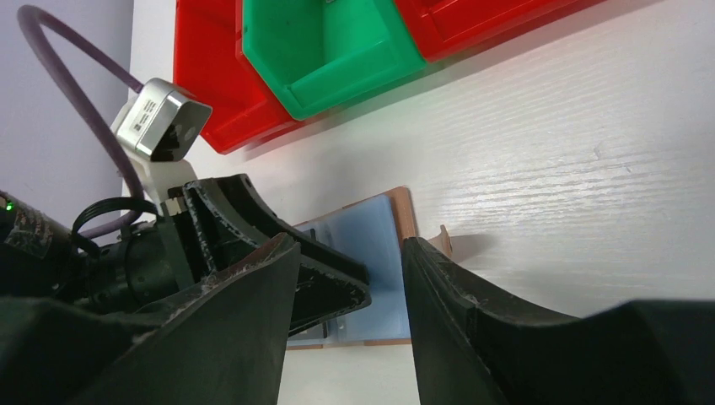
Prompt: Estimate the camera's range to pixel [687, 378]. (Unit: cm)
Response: Roughly 3.0 centimeters from the viewpoint.

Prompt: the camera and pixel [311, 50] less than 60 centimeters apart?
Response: yep

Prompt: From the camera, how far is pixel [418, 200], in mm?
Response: It's 247 millimeters away.

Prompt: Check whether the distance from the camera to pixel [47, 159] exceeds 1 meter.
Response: nope

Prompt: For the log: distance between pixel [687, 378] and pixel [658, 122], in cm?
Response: I get 18.4 centimeters.

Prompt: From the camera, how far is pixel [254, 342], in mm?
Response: Close to 90 millimeters.

